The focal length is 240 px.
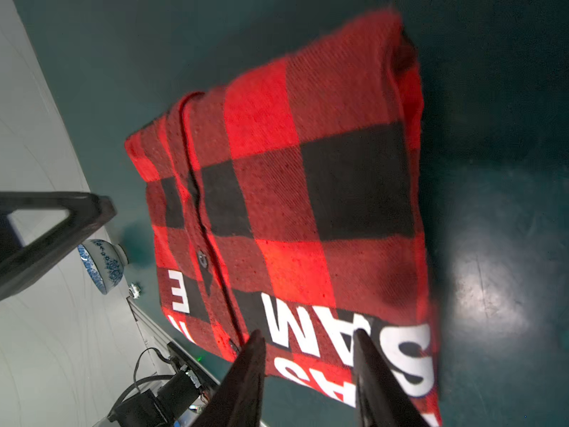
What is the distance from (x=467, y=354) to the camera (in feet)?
0.46

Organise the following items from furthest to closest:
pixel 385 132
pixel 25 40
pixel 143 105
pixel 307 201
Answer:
pixel 25 40, pixel 143 105, pixel 307 201, pixel 385 132

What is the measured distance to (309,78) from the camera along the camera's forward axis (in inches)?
3.37

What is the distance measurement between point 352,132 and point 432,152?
0.06 metres

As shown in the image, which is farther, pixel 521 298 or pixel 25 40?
pixel 25 40

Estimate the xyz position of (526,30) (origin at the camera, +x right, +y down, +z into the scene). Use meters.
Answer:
(0.092, -0.066, 0.083)

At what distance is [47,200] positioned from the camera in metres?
0.14

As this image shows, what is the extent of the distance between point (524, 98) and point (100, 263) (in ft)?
2.10

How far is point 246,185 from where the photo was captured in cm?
12.3

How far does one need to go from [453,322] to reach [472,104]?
116 millimetres

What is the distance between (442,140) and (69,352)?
88.1 cm

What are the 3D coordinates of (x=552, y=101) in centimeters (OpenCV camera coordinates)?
(10.4, -4.1, 8.4)

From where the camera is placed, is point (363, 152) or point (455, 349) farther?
point (455, 349)

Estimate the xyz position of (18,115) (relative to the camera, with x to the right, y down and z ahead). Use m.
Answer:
(-0.502, -0.175, 0.488)

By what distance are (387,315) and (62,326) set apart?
2.617ft

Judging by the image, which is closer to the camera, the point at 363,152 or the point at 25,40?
the point at 363,152

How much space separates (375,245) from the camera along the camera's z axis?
0.10 meters

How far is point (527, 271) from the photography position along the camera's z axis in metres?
0.11

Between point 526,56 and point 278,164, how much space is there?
0.11 metres

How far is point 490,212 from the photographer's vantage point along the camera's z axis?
0.11 m

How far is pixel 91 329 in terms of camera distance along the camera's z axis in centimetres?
66.7

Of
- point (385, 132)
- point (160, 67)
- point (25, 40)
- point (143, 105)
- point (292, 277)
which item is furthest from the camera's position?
point (25, 40)

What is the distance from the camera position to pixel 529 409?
12.8 centimetres
